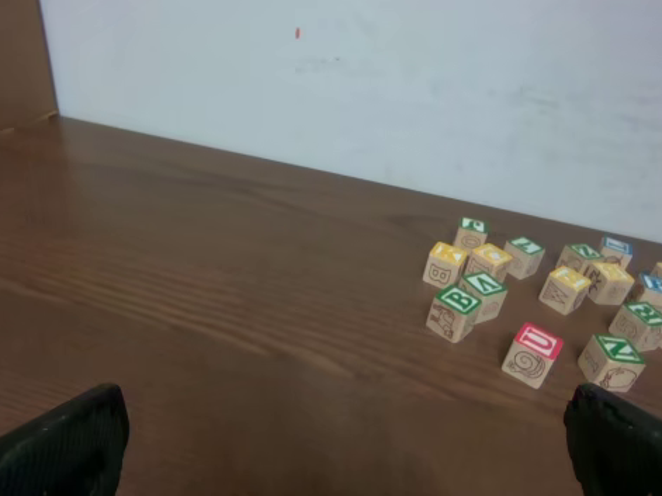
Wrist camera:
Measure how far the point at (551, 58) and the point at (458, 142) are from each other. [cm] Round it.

14

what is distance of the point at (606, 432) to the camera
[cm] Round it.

8

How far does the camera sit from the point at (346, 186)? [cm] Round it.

60

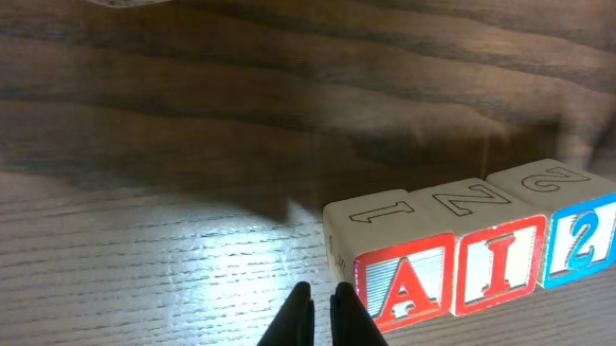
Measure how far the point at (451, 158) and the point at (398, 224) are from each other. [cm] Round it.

4

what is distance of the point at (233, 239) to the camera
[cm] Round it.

11

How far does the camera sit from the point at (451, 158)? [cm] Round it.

12

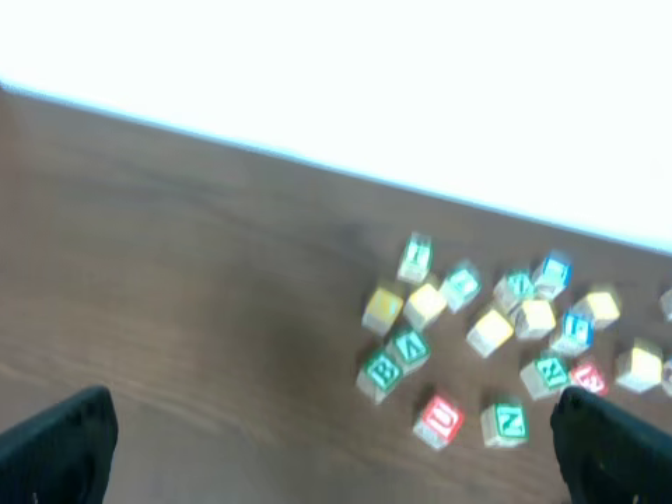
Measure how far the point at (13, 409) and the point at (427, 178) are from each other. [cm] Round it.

50

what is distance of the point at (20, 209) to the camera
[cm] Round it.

50

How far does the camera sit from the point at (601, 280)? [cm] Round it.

56

